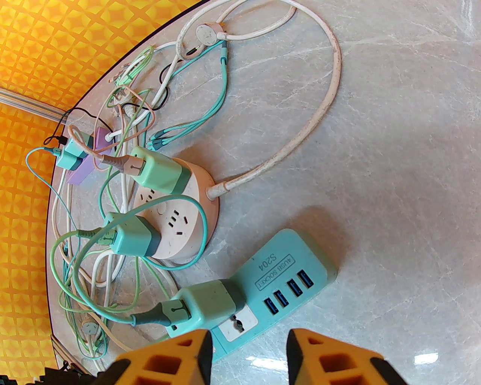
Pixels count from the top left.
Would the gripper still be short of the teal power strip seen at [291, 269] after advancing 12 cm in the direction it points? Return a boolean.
False

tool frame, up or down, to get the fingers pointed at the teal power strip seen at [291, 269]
Down

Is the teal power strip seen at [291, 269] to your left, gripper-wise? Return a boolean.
False

